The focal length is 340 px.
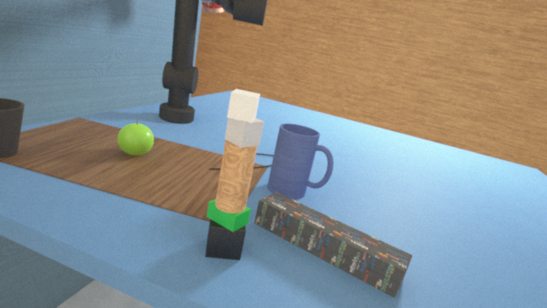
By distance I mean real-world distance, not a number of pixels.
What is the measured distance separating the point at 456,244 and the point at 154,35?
1.16 meters

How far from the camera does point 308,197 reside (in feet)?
1.99

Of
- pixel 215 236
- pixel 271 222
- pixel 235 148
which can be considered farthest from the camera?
pixel 271 222

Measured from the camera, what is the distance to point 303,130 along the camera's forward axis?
0.61 meters

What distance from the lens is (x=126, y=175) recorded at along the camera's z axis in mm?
546

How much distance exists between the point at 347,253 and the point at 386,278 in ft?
0.17

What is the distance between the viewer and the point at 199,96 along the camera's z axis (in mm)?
1231

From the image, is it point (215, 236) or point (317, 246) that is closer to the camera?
point (215, 236)

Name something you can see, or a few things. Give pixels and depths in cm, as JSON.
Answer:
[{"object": "mug", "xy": [296, 161], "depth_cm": 56.3}, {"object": "block", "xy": [228, 217], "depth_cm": 38.2}, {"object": "jar", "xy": [212, 7], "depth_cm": 107.6}, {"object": "cylinder", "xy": [235, 178], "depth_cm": 36.7}]

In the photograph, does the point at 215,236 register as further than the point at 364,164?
No

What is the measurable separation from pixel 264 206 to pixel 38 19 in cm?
78.4

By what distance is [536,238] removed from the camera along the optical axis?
0.64 m

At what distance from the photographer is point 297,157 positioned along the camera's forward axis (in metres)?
0.56

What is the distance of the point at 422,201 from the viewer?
694 mm

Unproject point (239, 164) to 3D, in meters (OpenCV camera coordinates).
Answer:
(-0.036, 0.011, 0.362)

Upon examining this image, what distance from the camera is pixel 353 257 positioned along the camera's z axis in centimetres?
41.2

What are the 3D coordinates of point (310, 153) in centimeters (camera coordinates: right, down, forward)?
(6.1, -0.2, 56.6)

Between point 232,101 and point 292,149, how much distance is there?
229 millimetres
